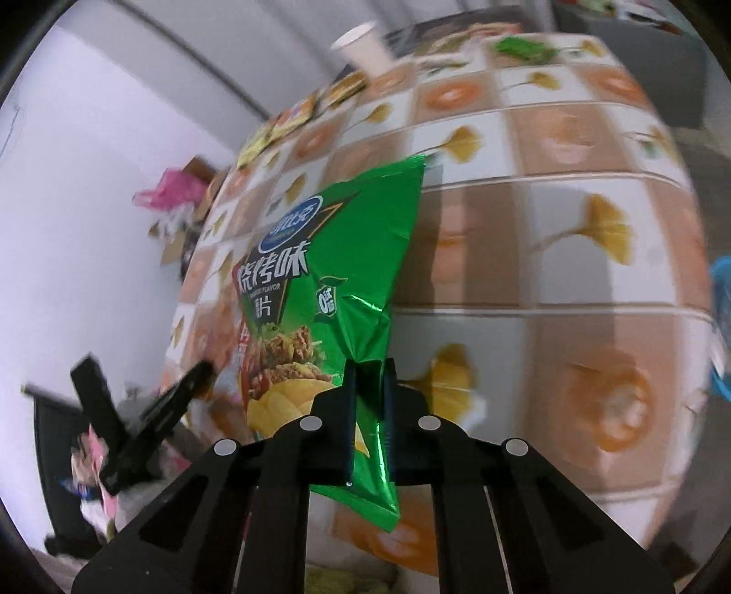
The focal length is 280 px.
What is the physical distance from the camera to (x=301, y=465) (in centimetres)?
6.2

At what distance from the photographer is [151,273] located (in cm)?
112.3

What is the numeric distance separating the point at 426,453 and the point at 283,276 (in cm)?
12.0

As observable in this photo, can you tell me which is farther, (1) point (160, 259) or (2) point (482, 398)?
(1) point (160, 259)

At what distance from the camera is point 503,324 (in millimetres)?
133

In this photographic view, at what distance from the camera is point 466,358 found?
0.139 meters

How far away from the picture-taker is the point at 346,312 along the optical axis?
12.6 cm

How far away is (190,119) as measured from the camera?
924mm

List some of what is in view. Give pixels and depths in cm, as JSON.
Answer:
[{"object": "green bag", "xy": [348, 256], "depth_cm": 13.8}]

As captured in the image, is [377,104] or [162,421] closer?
[162,421]

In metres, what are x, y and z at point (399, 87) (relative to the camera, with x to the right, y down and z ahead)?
(0.039, -0.260, 0.264)

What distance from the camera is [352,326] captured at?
0.403ft

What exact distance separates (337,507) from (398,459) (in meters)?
0.134

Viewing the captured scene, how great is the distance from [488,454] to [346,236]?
0.120 metres

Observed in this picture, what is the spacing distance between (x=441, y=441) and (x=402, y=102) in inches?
12.36

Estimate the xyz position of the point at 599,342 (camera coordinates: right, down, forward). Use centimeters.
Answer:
(11.1, 1.8, 10.1)

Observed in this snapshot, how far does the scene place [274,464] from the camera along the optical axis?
0.197 ft

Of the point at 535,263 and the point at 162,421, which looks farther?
the point at 162,421
